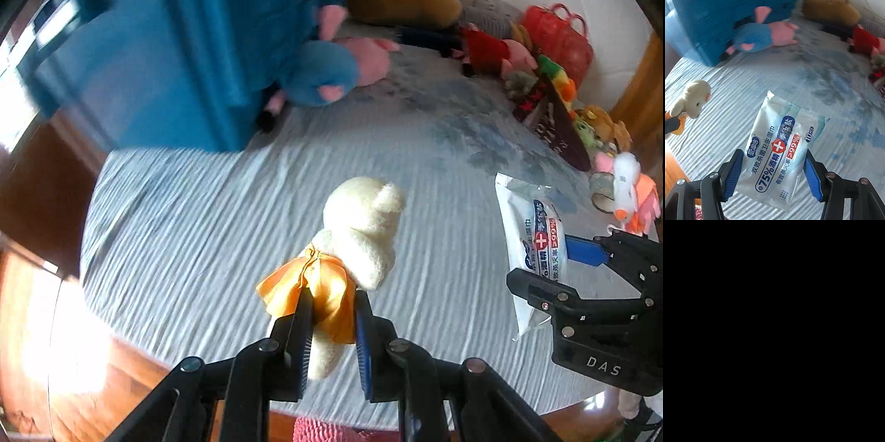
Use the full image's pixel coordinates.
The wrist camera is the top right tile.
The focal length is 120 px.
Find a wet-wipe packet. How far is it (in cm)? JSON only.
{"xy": [781, 150], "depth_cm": 10.5}
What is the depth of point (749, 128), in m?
0.218
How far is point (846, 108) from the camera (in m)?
0.222
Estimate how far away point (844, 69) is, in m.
0.270
